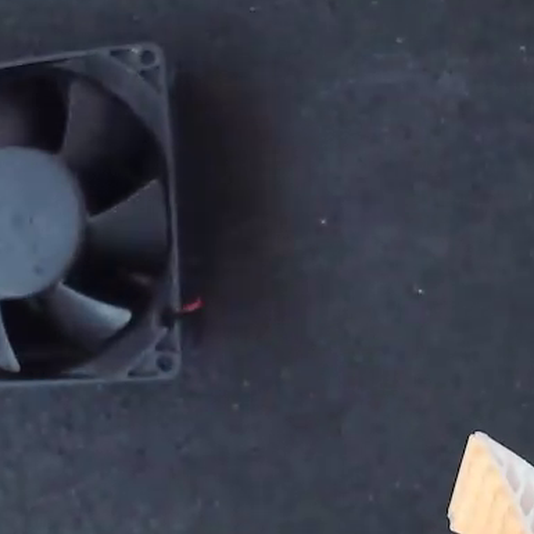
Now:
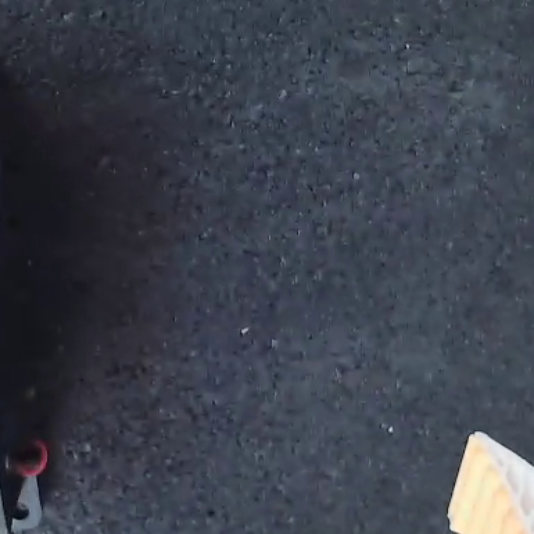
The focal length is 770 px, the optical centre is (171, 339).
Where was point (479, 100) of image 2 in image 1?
[452, 83]
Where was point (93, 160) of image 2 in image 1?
[232, 120]
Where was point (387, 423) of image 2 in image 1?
[418, 287]
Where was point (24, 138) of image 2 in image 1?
[191, 107]
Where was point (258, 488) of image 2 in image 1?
[336, 333]
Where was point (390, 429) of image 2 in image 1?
[420, 290]
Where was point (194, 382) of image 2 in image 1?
[293, 254]
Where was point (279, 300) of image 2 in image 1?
[343, 202]
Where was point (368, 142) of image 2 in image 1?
[389, 109]
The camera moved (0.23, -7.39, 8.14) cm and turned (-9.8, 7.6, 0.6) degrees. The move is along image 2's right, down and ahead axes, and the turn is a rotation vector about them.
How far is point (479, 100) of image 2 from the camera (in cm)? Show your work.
In image 1: (452, 83)
Lens distortion: too large to triangulate
Estimated depth ≈ 12.7 cm
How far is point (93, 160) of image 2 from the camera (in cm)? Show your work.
In image 1: (232, 120)
Lens distortion: too large to triangulate
Estimated depth ≈ 13.2 cm
